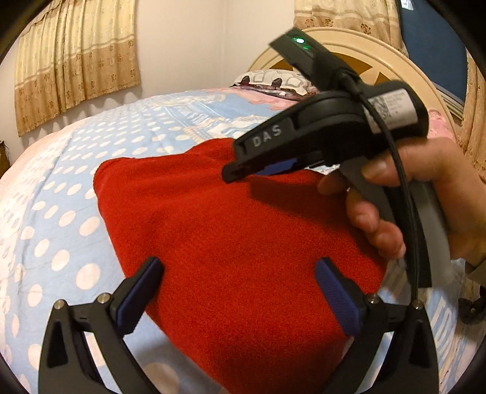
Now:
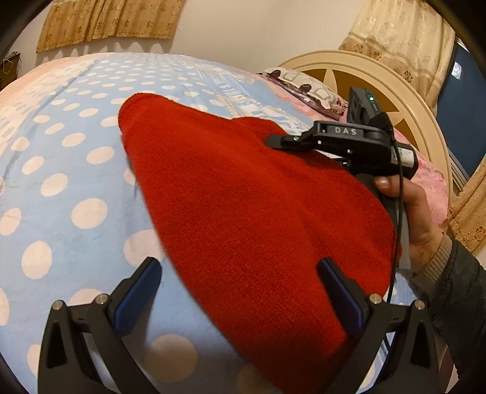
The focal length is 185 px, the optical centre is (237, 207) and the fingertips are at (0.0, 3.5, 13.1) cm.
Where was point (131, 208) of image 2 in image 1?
[116, 266]
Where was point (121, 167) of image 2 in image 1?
[105, 233]
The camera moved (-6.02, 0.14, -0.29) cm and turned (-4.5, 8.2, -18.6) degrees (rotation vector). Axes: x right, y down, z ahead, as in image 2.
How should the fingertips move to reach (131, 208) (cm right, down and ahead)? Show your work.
Same point in image 1: (116, 266)
Lens distortion: too large to triangulate
Depth by eye ≈ 12.8 cm
Right of the camera ≈ -8.3 cm
Down from the camera ≈ 0.1 cm
Offset = (right, down, depth) - fingertips = (-8.3, 0.1, 12.8) - (0.0, 3.5, 13.1) = (-8.3, -3.4, -0.3) cm
Would closing now pinch that exact spot? no
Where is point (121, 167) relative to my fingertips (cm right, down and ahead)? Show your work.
Same point in image 1: (105, 233)
Lens distortion: too large to triangulate
Depth by eye ≈ 14.8 cm
Right of the camera ≈ -11.0 cm
Down from the camera ≈ -3.7 cm
Offset = (right, down, depth) - fingertips = (-11.0, -3.7, 14.8) - (0.0, 3.5, 13.1) = (-11.0, -7.2, 1.7) cm
Would closing now pinch that exact spot? no
